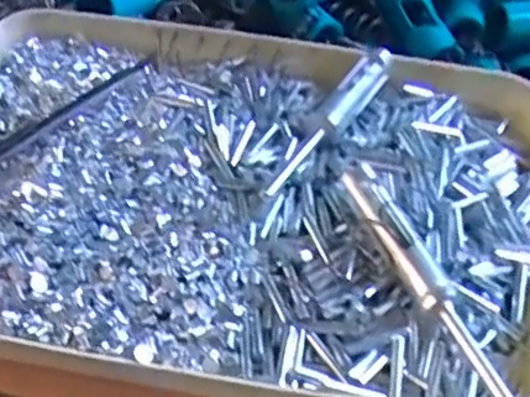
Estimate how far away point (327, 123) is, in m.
0.36
